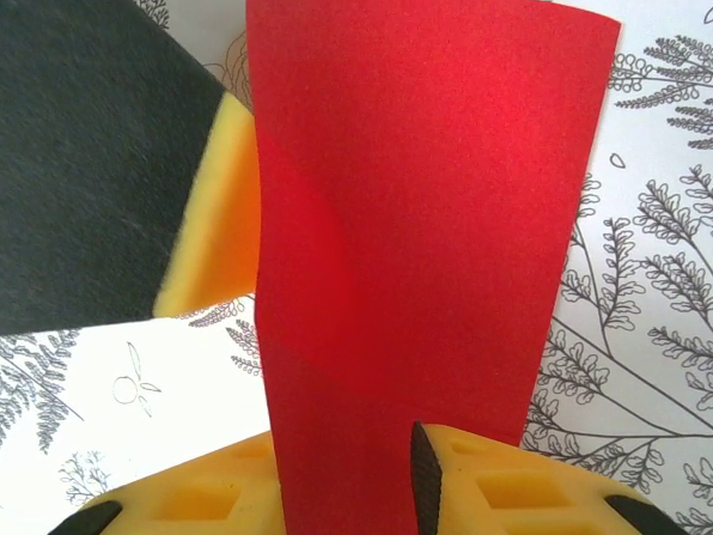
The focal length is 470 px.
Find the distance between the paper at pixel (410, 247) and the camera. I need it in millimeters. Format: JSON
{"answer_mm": 118}

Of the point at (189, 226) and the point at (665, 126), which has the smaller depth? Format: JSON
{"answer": "point at (189, 226)"}

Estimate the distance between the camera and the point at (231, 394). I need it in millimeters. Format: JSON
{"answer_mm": 127}

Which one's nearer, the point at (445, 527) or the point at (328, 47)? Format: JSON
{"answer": "point at (445, 527)"}

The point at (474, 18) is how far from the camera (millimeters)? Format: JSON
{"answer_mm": 122}

